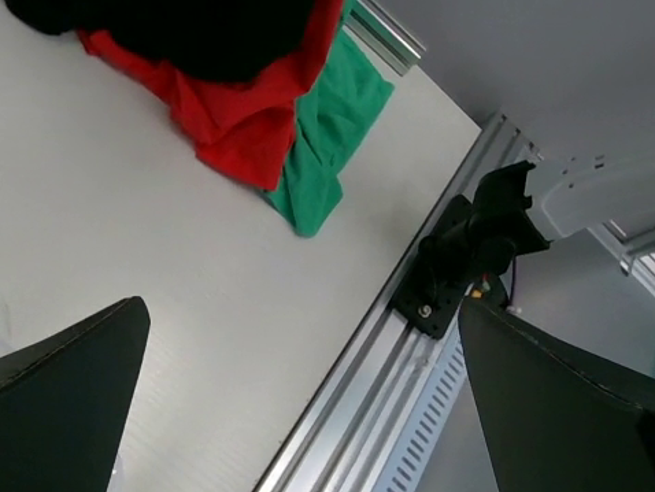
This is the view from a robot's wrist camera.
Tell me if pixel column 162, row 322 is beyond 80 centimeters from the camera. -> No
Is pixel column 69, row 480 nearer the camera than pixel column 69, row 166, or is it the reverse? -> Pixel column 69, row 480
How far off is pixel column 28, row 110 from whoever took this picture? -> 46.1 centimeters
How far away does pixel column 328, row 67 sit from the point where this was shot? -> 65.1 centimeters
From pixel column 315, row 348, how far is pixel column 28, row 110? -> 33.7 centimeters
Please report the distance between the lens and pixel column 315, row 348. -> 51.2 centimeters
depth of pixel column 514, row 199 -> 51.1 centimeters
